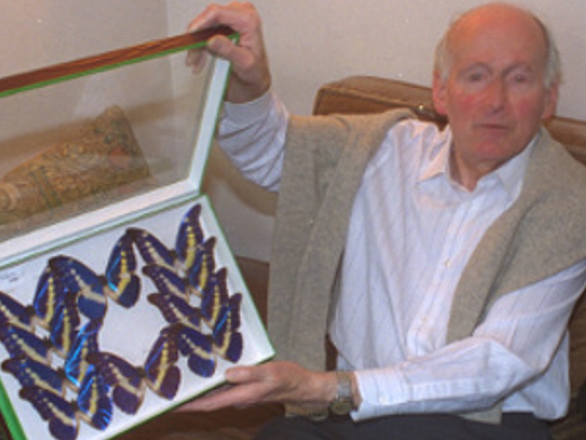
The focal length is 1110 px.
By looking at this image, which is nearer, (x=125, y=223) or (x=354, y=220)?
(x=125, y=223)

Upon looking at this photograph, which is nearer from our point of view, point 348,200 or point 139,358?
point 139,358

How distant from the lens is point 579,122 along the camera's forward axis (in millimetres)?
2210

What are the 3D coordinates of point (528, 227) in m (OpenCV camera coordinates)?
(0.39, 0.01, 1.84)

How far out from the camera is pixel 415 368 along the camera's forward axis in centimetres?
172

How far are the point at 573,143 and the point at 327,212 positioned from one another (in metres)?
0.49

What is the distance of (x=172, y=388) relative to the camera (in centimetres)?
154

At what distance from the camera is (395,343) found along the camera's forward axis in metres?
1.92

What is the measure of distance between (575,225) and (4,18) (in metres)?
1.32

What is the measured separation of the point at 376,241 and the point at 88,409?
0.70 m

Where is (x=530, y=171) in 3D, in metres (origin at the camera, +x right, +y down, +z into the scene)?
(0.40, -0.08, 1.88)

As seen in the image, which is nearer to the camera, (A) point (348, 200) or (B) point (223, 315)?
(B) point (223, 315)

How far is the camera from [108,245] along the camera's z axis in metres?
1.54

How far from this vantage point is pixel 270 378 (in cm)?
160

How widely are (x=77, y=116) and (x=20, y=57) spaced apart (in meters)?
1.07

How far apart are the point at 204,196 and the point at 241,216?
1.19 m

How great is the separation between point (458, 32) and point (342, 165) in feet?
1.02

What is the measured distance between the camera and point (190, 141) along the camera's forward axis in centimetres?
166

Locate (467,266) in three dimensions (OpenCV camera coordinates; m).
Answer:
(0.29, 0.08, 1.84)

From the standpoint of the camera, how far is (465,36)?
1917 millimetres

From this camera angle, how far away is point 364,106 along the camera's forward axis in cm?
231
